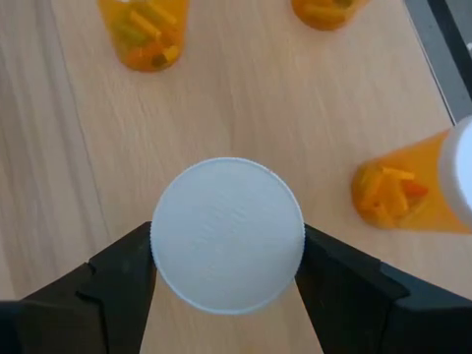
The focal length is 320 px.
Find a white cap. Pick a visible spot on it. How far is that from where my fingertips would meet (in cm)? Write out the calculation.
Where the fingertips would meet: pixel (228, 233), depth ≈ 10.9 cm
White cap: pixel (229, 222), depth ≈ 9.6 cm
Ahead = object depth − fingertip depth = 9.6 − 10.9 = -1.3 cm
Right of the fingertips ≈ -0.1 cm
Down from the fingertips ≈ -0.5 cm
Total distance = √(ahead² + right² + down²) = √((-1.3)² + (-0.1)² + (-0.5)²) = 1.4 cm
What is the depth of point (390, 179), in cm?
14.6
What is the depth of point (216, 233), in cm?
9.5
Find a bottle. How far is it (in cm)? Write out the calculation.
Pixel: (152, 53)
Edges: (110, 35), (183, 35)
Size in the image = 183 − 110 = 73 px
Physical size ≈ 3.7 cm
Depth = focal length × physical size ÷ size in the image = 320 × 3.7 ÷ 73 = 16.2 cm
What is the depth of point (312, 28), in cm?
18.4
